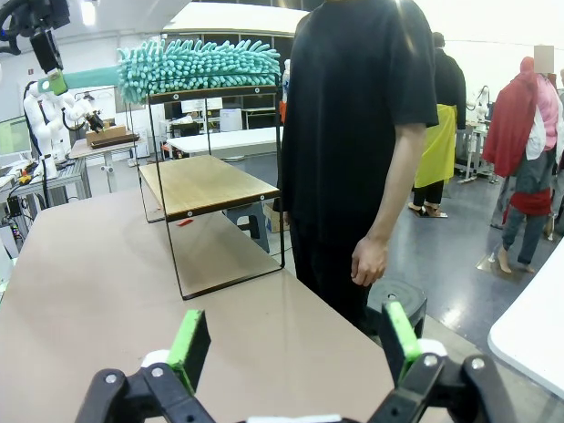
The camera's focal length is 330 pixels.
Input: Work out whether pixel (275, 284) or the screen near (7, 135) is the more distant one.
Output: Looks like the screen near (7, 135).
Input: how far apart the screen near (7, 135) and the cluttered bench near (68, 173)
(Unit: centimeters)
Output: They're about 153 centimetres apart.
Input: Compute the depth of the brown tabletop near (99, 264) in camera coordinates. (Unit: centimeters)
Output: About 66 centimetres from the camera.
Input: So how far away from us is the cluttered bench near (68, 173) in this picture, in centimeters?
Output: Somewhere near 211 centimetres.
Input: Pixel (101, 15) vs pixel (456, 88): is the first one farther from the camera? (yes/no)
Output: Yes.
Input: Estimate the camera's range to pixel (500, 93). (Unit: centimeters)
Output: 171 centimetres or so.
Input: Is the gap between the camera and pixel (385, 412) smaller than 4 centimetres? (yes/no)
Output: No.
